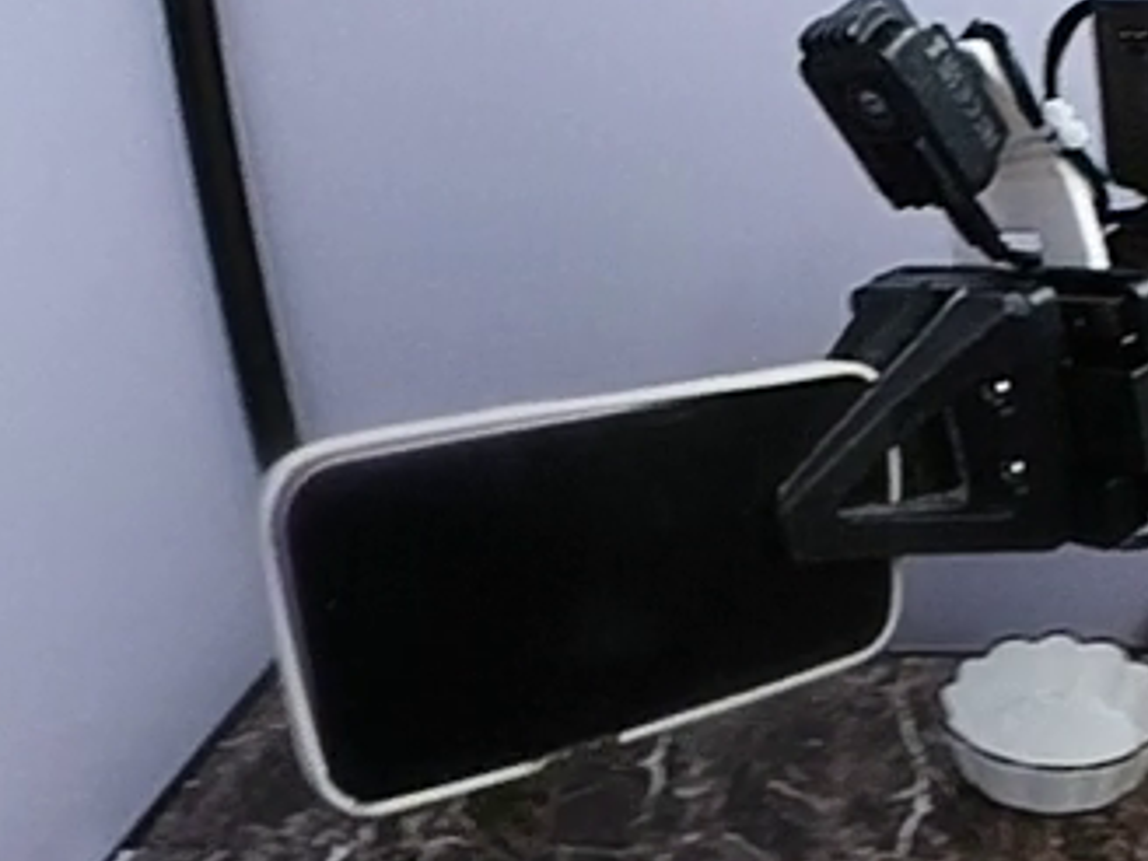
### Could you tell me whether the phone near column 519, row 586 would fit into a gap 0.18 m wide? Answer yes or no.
yes

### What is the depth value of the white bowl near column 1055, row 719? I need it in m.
The white bowl near column 1055, row 719 sits about 0.669 m away.

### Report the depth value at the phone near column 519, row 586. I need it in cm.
Roughly 24.1 cm from the viewpoint.

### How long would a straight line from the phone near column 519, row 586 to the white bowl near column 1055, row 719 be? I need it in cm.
Estimated: 49.8 cm.

